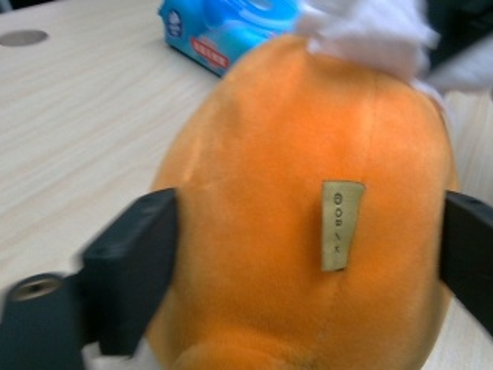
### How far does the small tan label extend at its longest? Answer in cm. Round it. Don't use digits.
Two centimetres

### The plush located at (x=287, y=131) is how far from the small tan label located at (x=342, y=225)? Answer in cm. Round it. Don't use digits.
Three centimetres

